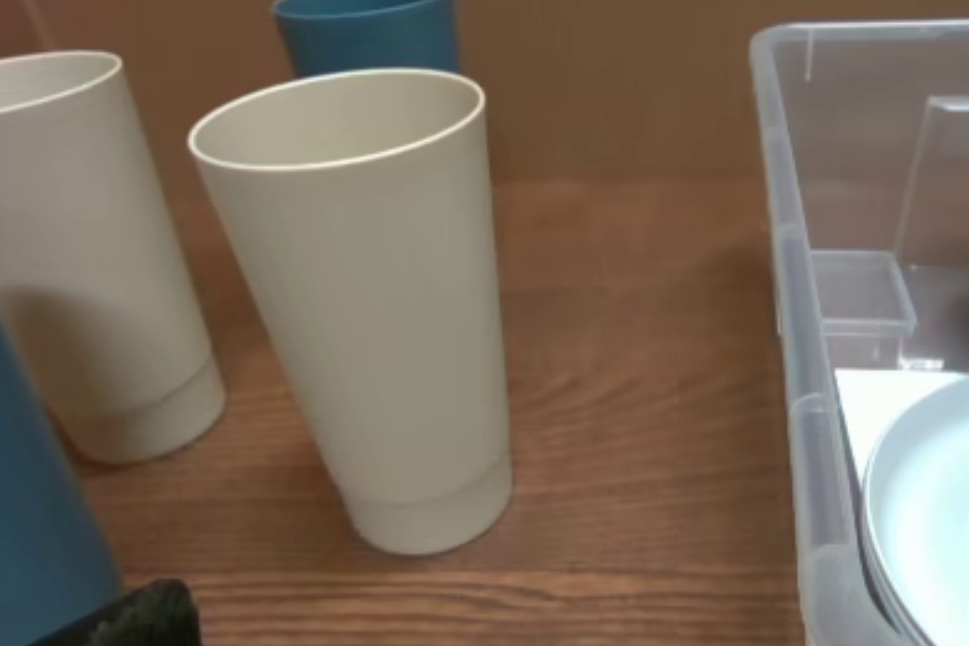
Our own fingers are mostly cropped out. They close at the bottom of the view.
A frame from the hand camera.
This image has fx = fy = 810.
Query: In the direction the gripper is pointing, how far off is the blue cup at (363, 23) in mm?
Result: 321 millimeters.
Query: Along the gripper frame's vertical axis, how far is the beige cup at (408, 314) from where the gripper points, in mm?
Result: Down: 30 millimeters.
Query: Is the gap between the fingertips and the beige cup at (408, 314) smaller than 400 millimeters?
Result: Yes.
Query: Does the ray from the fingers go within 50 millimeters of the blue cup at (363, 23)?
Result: No.
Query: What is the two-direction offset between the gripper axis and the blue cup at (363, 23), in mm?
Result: Left: 109 millimeters, up: 40 millimeters.
